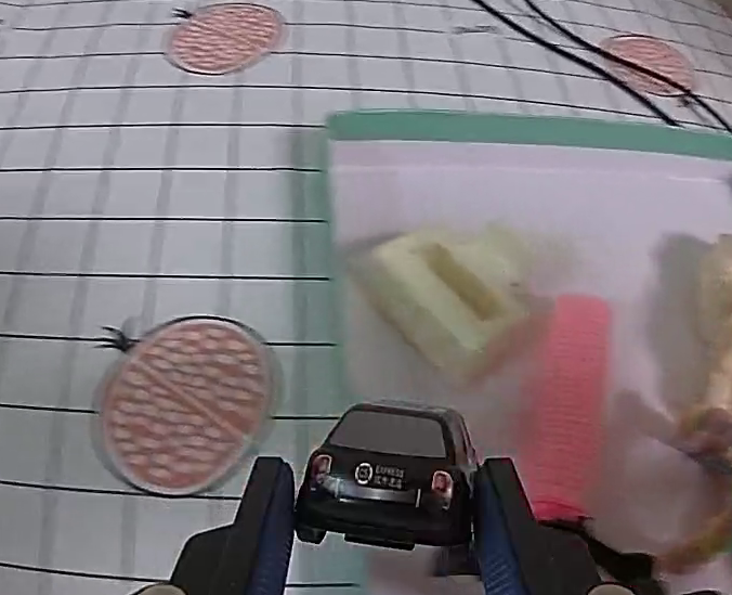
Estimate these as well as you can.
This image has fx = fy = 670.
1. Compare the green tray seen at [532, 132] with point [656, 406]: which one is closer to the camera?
point [656, 406]
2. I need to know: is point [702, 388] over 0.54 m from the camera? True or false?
false
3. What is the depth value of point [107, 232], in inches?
10.5
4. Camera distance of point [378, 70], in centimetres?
34.1
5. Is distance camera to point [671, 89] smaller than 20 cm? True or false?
false
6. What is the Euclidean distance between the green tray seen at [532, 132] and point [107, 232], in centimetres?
19.3
